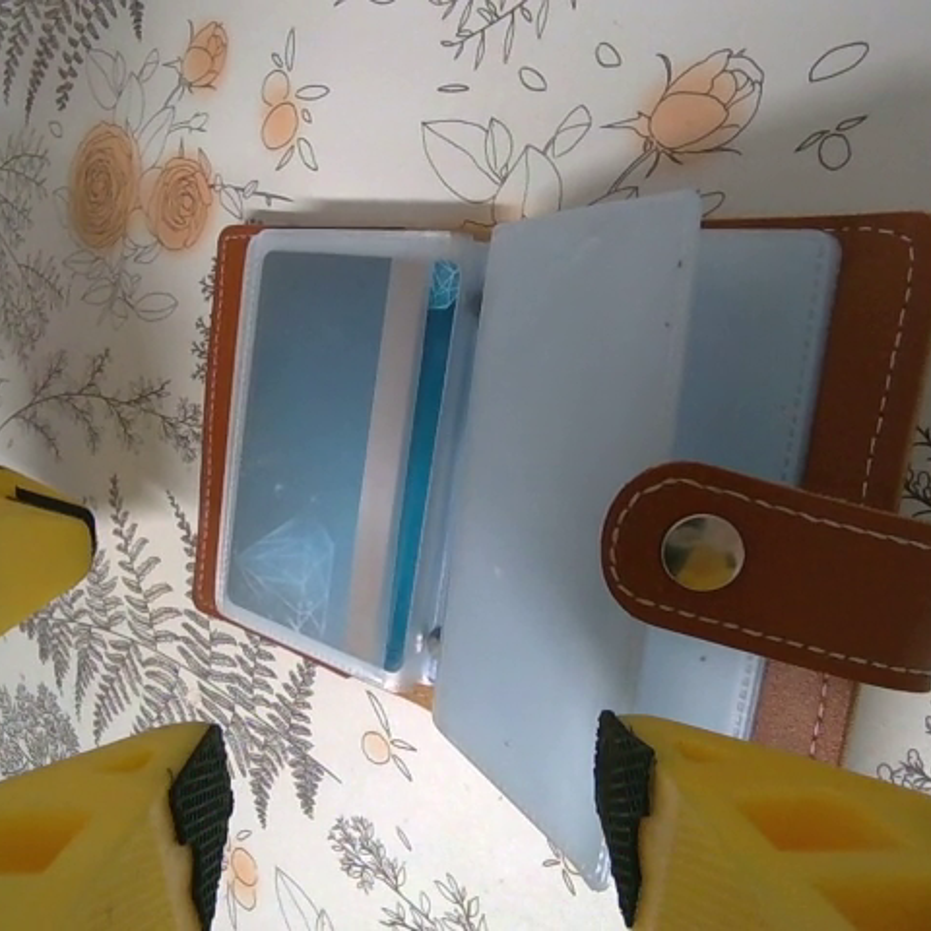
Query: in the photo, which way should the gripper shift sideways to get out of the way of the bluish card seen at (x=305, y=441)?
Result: right
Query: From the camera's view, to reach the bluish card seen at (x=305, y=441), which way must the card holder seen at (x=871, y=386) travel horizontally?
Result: left
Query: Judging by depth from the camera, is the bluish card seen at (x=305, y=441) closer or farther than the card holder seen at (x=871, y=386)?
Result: farther
